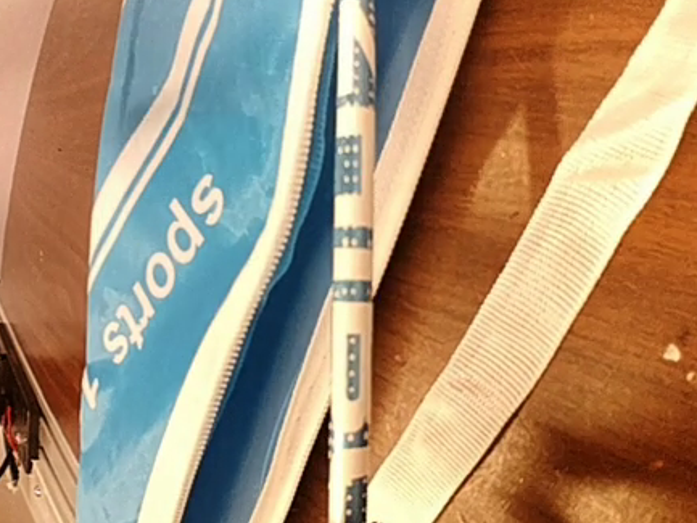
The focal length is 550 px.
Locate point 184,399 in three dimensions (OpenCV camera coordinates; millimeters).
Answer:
(-44, 37, 138)

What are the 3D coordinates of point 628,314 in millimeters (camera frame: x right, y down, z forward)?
(52, 10, 93)

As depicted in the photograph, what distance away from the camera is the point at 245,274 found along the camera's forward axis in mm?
133

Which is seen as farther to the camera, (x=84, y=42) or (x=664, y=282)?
(x=84, y=42)

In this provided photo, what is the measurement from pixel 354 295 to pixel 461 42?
0.066 metres

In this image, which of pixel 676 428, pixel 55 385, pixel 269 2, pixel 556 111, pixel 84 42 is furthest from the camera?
pixel 84 42

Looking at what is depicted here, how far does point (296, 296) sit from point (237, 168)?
37mm

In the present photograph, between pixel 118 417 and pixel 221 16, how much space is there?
0.128m

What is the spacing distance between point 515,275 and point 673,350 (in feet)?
0.120

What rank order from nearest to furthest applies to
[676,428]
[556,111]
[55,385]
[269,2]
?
[676,428] < [556,111] < [269,2] < [55,385]

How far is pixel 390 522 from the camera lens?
12.8 cm

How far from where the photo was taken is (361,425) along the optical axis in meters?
0.088

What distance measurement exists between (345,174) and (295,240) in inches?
1.70

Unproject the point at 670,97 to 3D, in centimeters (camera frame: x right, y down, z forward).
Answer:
(6.1, -3.1, 8.8)

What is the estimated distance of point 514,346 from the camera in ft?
0.359

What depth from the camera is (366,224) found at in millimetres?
89

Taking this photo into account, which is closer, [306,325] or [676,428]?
[676,428]

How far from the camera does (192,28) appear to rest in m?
0.154

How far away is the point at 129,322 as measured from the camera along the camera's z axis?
168mm

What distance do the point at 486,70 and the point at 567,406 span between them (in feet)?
0.250

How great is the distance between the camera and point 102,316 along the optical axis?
0.181m

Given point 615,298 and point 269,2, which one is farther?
point 269,2

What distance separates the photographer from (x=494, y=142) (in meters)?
0.116
